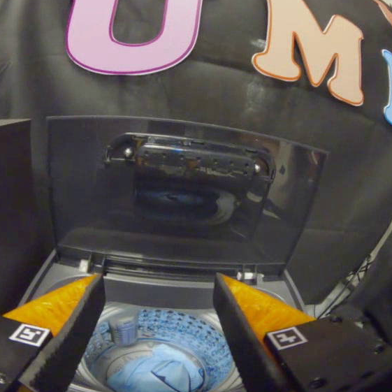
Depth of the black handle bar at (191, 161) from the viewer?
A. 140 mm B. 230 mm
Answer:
B
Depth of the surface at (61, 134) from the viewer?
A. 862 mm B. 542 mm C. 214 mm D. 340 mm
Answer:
C
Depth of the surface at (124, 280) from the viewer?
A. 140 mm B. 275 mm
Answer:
B
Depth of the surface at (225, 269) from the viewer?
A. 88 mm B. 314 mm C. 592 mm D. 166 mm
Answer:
B
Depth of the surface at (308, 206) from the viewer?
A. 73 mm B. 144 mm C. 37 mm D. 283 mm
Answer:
D
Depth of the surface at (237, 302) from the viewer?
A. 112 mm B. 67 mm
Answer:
A
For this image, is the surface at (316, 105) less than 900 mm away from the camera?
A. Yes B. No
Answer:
A
